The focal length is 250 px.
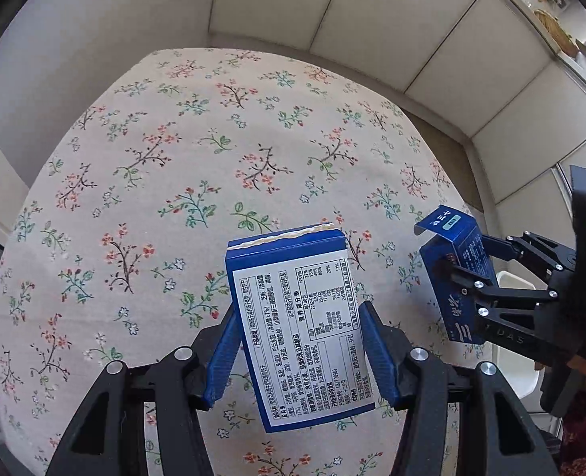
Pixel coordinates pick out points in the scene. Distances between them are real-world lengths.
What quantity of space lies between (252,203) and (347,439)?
0.23 m

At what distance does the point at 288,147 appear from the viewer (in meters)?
0.25

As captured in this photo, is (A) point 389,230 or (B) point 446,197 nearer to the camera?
(A) point 389,230

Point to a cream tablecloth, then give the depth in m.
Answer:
(163, 165), 0.208 m

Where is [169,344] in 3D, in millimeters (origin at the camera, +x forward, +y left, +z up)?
(155, 93, -78)

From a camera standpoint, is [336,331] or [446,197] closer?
[336,331]

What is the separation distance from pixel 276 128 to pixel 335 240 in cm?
19.1

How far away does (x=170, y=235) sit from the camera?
0.19 metres

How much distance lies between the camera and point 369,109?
12.63 inches

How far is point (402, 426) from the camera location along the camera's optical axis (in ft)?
0.56

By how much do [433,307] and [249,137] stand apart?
0.877ft

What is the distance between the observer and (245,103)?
0.26 meters

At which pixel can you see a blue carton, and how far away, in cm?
[299,329], 10.2 cm

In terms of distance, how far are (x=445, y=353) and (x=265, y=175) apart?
0.27 m

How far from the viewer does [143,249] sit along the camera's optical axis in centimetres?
17.6

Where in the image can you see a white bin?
(515, 283)

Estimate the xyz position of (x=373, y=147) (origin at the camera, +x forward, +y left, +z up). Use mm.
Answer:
(290, -101, 116)

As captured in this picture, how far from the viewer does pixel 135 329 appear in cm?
15.1

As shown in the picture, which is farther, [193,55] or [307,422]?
[193,55]

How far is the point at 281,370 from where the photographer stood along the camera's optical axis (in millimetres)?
98
